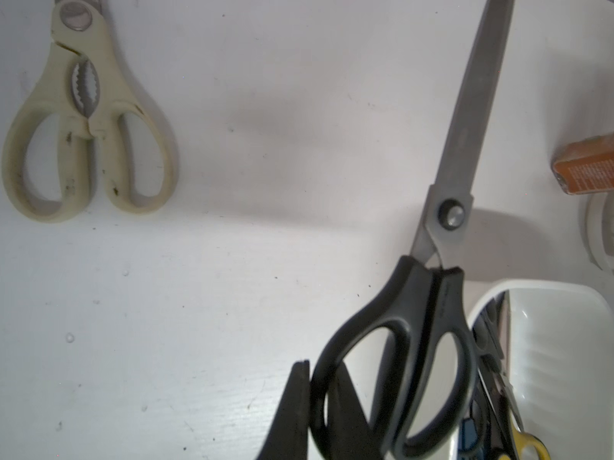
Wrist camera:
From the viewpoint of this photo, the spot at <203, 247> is 183 millimetres away.
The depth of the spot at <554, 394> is 234 millimetres.
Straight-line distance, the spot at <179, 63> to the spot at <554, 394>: 412 millimetres.
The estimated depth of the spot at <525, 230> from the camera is 257 millimetres.
